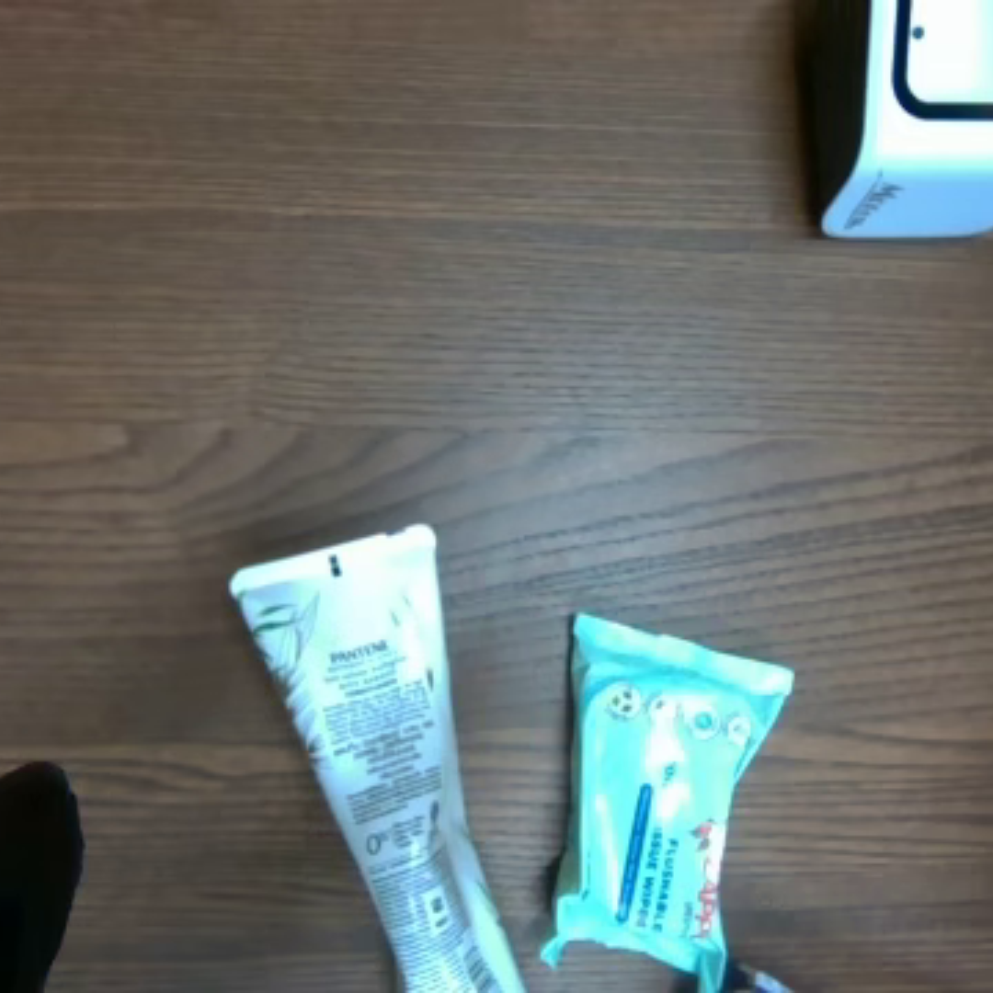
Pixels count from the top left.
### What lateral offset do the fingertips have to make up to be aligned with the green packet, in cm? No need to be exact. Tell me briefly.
The left/right gap between the gripper fingers and the green packet measures 6 centimeters right.

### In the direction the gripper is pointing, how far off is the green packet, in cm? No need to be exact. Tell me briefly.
The along-axis distance from the fingertips to the green packet works out to 20 centimeters.

